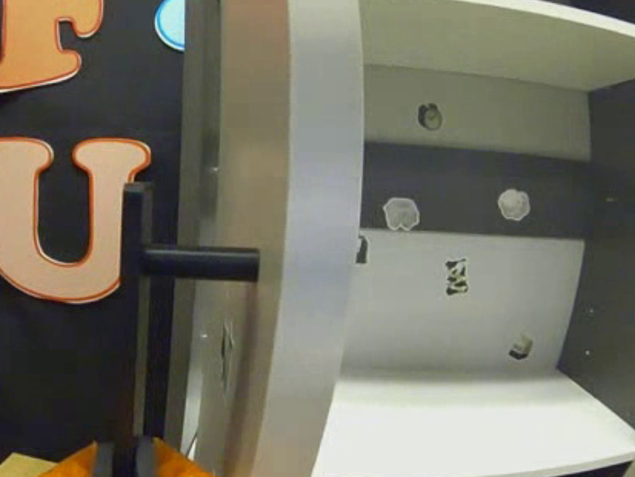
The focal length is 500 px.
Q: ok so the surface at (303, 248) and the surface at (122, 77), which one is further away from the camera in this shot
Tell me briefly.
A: The surface at (122, 77).
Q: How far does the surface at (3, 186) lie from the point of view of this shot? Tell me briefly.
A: That's 39.3 cm.
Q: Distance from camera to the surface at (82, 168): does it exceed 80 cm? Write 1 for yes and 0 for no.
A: 0
